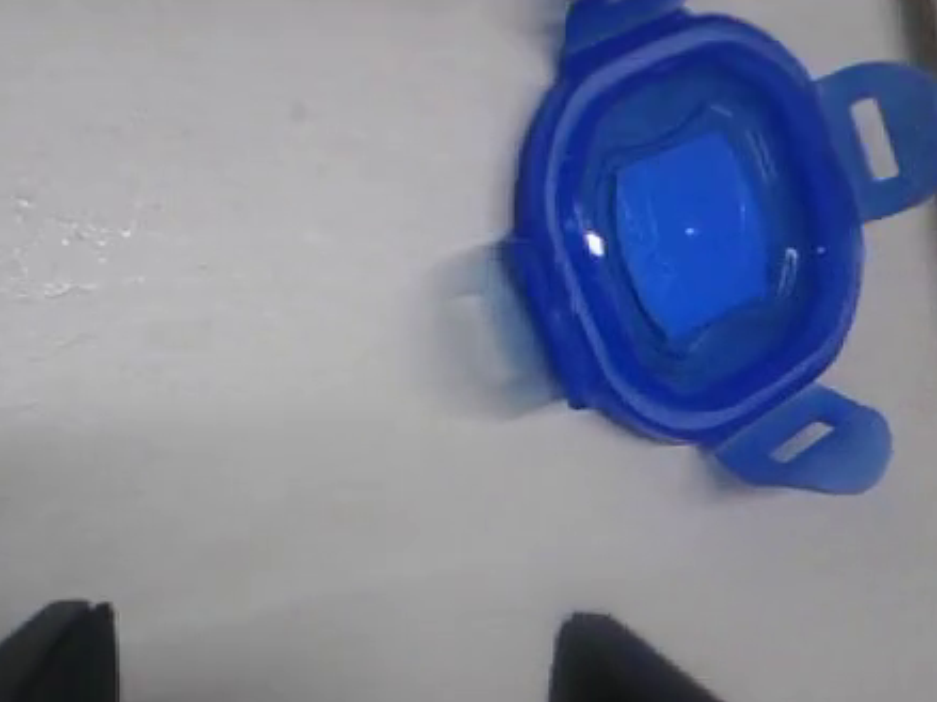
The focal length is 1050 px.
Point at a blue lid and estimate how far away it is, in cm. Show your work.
Pixel: (701, 190)
Edges: (673, 440), (768, 37)
Size in the image = sqrt((768 - 673)^2 + (440 - 37)^2) = 414 px
Actual size ≈ 8.7 cm
Depth = focal length * actual size / size in the image = 1050 * 8.7 / 414 = 22.1 cm
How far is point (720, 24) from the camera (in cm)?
21.5
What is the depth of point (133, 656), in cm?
16.8
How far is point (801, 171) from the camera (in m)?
0.23
